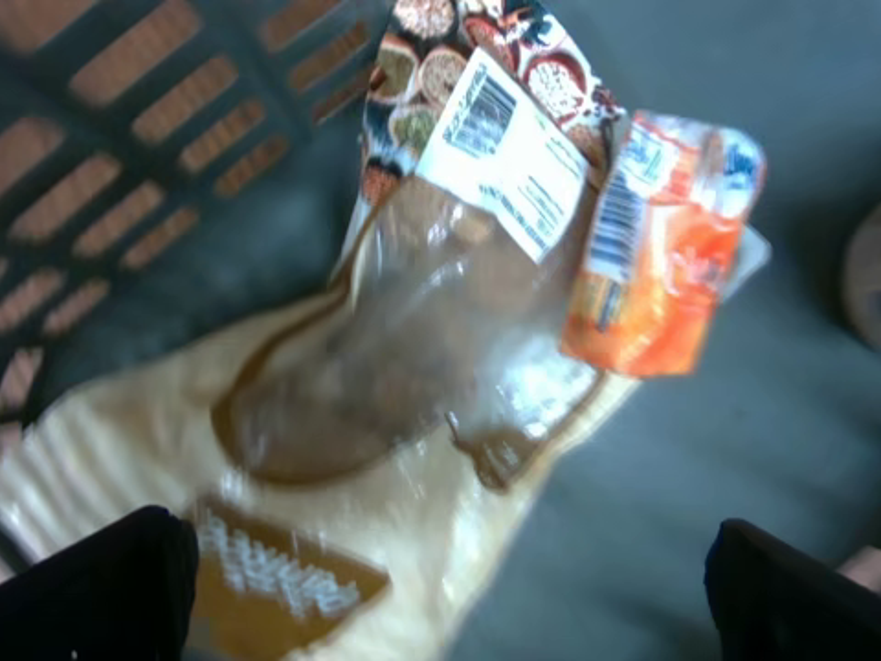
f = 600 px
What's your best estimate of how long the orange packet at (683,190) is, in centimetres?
7.0 centimetres
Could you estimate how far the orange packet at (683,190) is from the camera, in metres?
0.159 metres
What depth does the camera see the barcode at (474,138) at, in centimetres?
15.4 centimetres
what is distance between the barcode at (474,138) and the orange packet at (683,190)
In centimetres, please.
5.8 centimetres
